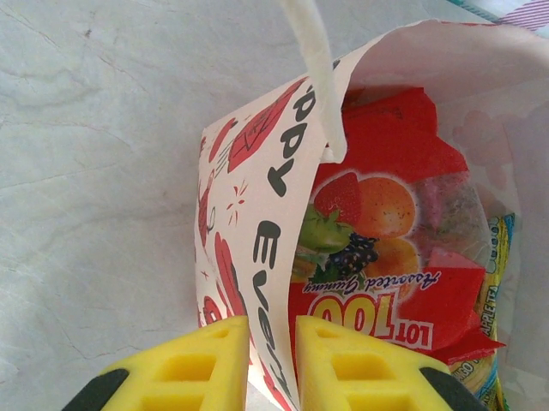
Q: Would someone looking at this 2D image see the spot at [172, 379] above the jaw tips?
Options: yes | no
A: no
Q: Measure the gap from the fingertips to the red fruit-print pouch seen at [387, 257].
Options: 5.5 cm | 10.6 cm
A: 10.6 cm
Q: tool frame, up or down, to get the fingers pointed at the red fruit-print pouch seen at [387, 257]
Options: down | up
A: down
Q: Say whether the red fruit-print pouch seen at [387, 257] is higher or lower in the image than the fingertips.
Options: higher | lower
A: higher
